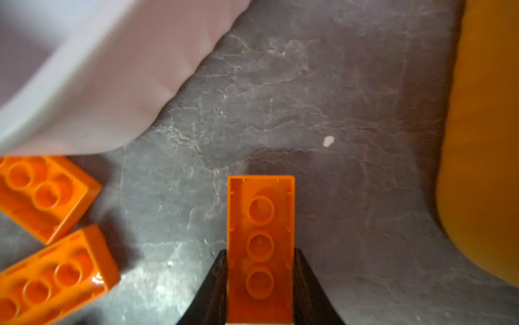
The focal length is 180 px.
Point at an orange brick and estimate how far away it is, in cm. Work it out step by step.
Position in the image: (260, 283)
Opposite edges: (227, 249), (293, 249)
Size in pixels = 293 − 227 = 66 px
Actual size ≈ 3.1 cm
Distance = focal length × actual size ÷ size in pixels = 180 × 3.1 ÷ 66 = 8.5 cm
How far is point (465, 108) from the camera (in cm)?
9.8
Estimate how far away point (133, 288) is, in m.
0.102
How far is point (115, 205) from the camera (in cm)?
10.3
